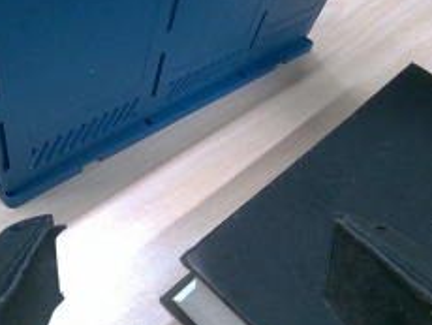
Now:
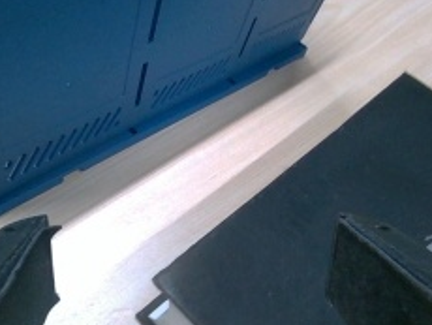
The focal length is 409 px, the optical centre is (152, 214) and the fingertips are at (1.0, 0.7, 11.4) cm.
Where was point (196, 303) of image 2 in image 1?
[224, 280]
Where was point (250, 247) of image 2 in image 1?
[273, 227]
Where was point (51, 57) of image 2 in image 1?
[78, 43]
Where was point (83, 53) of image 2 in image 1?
[107, 41]
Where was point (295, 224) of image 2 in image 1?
[315, 206]
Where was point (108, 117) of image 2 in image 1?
[126, 107]
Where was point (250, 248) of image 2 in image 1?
[273, 228]
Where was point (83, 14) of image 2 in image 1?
[109, 1]
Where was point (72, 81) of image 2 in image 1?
[95, 69]
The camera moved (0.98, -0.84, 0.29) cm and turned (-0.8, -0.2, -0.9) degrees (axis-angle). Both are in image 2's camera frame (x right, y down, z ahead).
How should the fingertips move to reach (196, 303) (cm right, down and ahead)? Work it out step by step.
In image 1: (224, 280)
Lens distortion: small
Corrected for the turn = (224, 280) rotated by (0.8, 0.2, 0.9) degrees = (224, 275)
Parallax in x = 224 - 196 = 28 px
Pixels from centre = 224 - 152 = 72 px
Depth = (focal length × move right - pixels from centre × move ahead) / parallax = (409 × 0.98 - 72 × 0.29) / 28 = (400.82 - 20.88) / 28 = 379.94 / 28 = 13.6 cm
Right of the camera = (x - centre x) × depth / focal length = (196 - 152) × 13.6 / 409 = 1.5 cm
Down from the camera = (y - centre y) × depth / focal length = (303 - 214) × 13.6 / 409 = 3.0 cm
Offset = (right, down, depth) - fingertips = (1.5, 3.0, 13.6) - (1.0, 0.7, 11.4) = (0.5, 2.3, 2.2) cm
Between the fingers? no
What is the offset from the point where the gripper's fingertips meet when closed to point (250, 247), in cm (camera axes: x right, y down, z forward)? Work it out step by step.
In image 1: (273, 227)
Lens distortion: small
Corrected for the turn = (273, 227) rotated by (0.8, 0.2, 0.9) degrees = (274, 223)
Parallax in x = 274 - 250 = 24 px
Pixels from centre = 274 - 152 = 122 px
Depth = (focal length × move right - pixels from centre × move ahead) / parallax = (409 × 0.98 - 122 × 0.29) / 24 = (400.82 - 35.38) / 24 = 365.44 / 24 = 15.2 cm
Right of the camera = (x - centre x) × depth / focal length = (250 - 152) × 15.2 / 409 = 3.6 cm
Down from the camera = (y - centre y) × depth / focal length = (247 - 214) × 15.2 / 409 = 1.2 cm
Offset = (right, down, depth) - fingertips = (3.6, 1.2, 15.2) - (1.0, 0.7, 11.4) = (2.6, 0.5, 3.8) cm
Between the fingers? no
